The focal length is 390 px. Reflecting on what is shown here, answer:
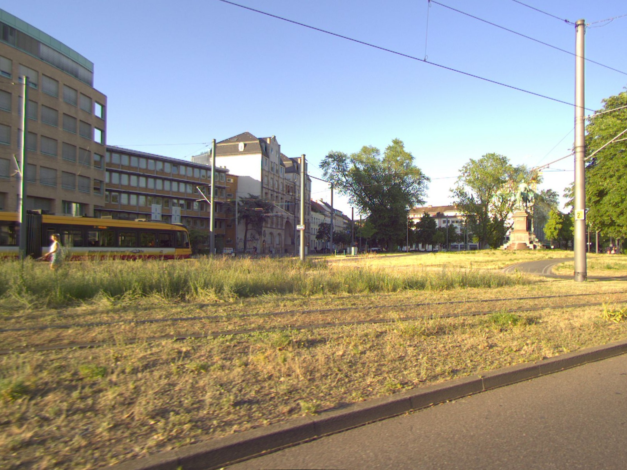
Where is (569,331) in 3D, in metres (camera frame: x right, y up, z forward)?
(4.17, -1.51, 6.35)

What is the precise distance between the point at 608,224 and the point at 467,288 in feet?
125

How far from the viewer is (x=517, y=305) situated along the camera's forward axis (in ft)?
30.1

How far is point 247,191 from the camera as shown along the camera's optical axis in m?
77.5

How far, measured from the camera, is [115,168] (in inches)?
2417

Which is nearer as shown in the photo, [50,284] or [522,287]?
[50,284]

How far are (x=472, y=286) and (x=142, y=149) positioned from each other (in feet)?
210

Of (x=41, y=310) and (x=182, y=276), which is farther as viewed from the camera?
(x=182, y=276)

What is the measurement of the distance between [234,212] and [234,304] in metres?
62.6

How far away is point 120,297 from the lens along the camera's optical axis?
28.4ft

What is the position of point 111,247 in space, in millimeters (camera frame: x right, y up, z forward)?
(-15361, -919, 29081)

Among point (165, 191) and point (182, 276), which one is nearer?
point (182, 276)

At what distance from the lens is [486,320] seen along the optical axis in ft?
23.0

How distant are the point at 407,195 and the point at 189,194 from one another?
43133 mm

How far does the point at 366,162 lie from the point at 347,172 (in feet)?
16.4

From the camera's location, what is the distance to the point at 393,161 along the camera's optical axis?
72.7 m

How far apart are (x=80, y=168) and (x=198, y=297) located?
51.5 meters

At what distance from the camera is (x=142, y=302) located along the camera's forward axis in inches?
321

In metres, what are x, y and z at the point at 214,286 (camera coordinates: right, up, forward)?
(-2.47, -1.22, 9.53)

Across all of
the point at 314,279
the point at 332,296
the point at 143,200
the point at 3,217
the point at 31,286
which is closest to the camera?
the point at 31,286

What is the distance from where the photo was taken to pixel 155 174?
66.5 metres

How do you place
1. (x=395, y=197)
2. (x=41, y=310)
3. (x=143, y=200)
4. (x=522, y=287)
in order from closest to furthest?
1. (x=41, y=310)
2. (x=522, y=287)
3. (x=143, y=200)
4. (x=395, y=197)

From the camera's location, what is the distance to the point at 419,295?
1059 centimetres
